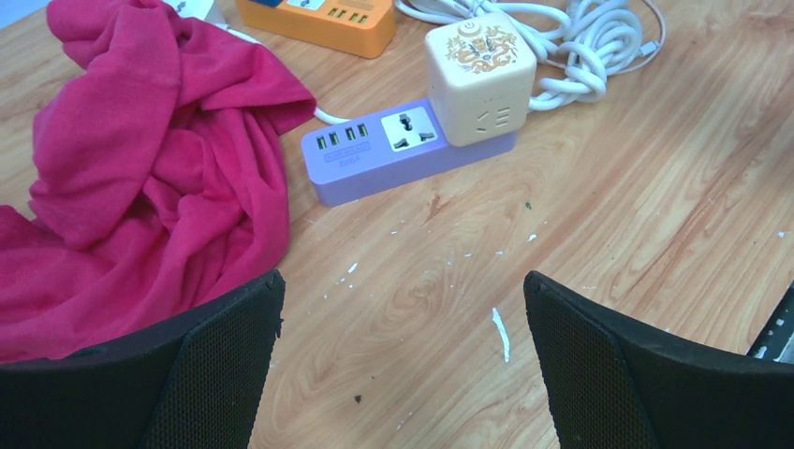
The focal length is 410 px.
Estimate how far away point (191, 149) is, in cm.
28.0
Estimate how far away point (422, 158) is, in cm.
28.8
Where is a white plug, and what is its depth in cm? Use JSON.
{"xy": [480, 56], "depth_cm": 23.8}
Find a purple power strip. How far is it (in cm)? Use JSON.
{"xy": [373, 153], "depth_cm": 28.5}
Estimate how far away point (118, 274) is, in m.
0.248
